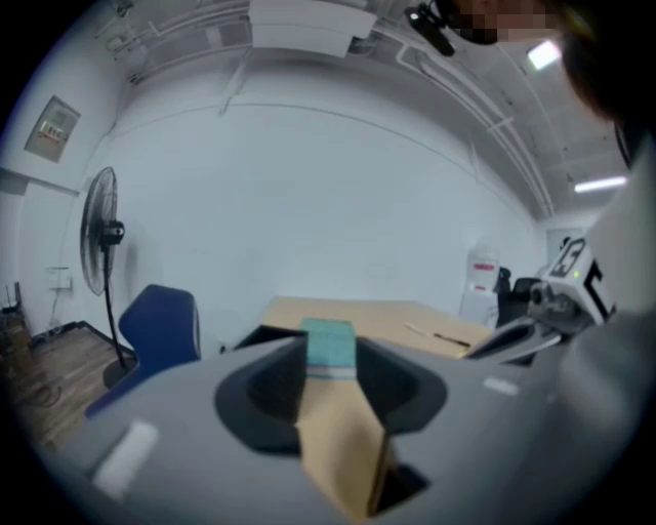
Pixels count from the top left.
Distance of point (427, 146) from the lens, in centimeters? 107.6cm
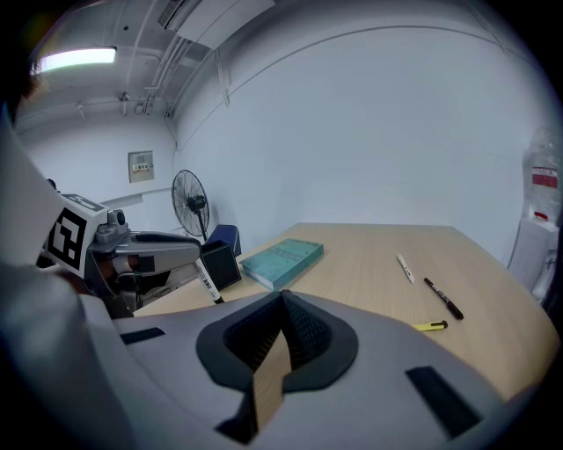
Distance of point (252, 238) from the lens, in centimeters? 130.8cm
